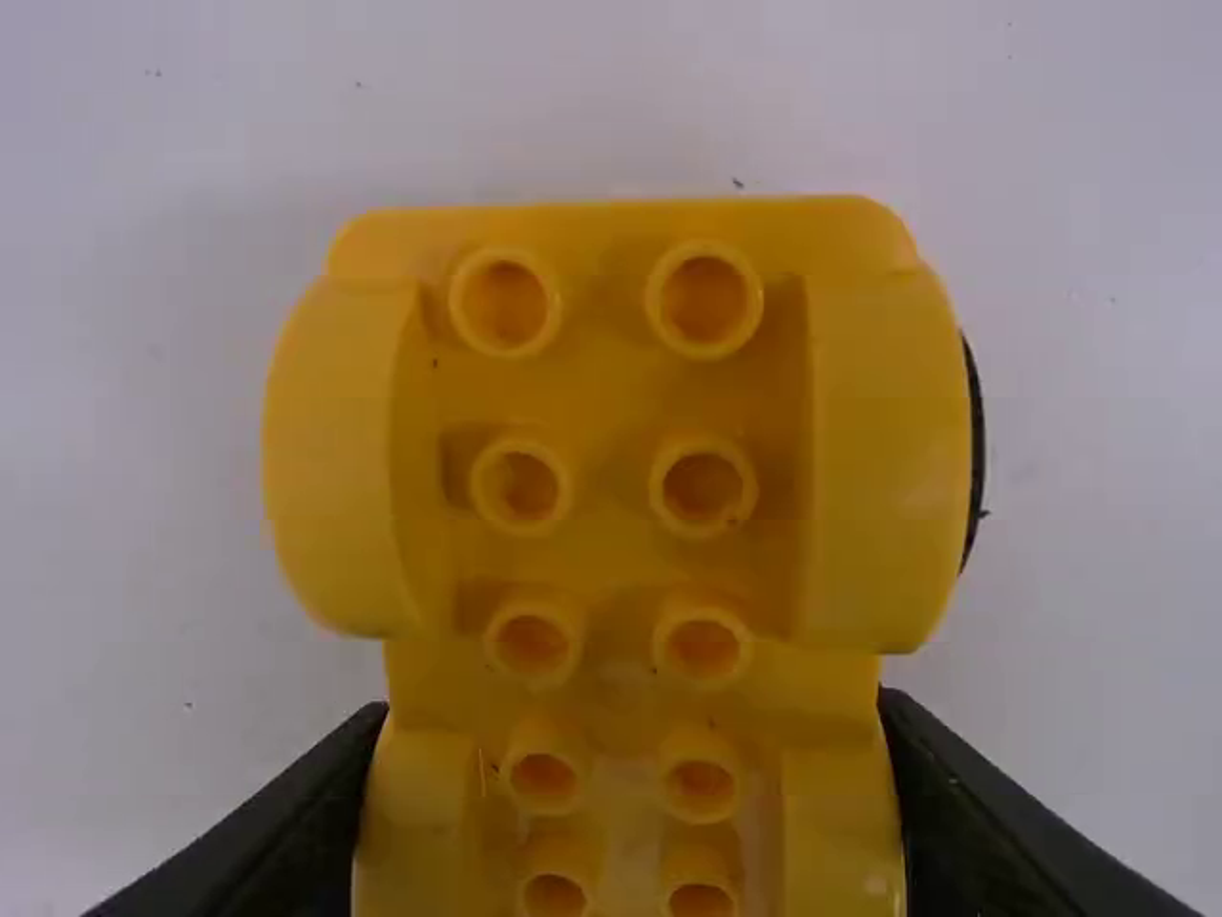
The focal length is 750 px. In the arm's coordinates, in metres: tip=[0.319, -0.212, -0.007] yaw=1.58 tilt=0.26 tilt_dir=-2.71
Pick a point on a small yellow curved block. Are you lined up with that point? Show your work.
Small yellow curved block: pixel (625, 463)
Where the gripper would land: (631, 736)
Offset right in the picture ≈ 0.002 m
Offset up in the picture ≈ 0.041 m
Picture right, in the arm's axes = (cos(yaw), sin(yaw)) = (cos(1.58), sin(1.58)) = (-0.009, 1.000)
Picture up, in the arm's axes = (-sin(yaw), cos(yaw)) = (-1.000, -0.009)
Move = offset right × picture right + offset up × picture up = 0.002 × (-0.009, 1.000) + 0.041 × (-1.000, -0.009) = (-0.041, 0.002) m
Target = tip + move = (0.319, -0.212) + (-0.041, 0.002) = (0.278, -0.210) m
Distance to move = √((-0.041)² + 0.002²) = 0.041 m
Lined up (within 0.02 m)? 0.041 ≥ 0.02, so no
